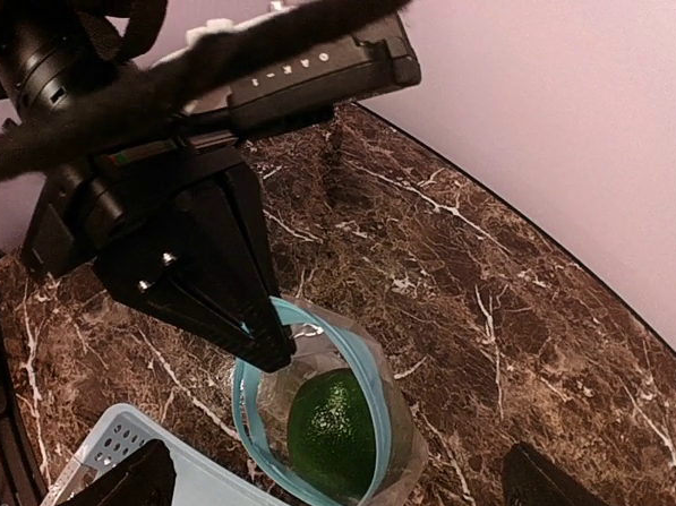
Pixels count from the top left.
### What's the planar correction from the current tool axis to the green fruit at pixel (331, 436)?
0.3 centimetres left and 3.6 centimetres down.

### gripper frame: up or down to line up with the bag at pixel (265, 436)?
Down.

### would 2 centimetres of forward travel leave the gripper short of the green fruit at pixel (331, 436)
Yes.

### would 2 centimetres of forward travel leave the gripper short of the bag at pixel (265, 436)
Yes.

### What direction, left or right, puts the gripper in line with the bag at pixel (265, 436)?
Left.

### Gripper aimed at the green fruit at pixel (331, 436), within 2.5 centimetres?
No.

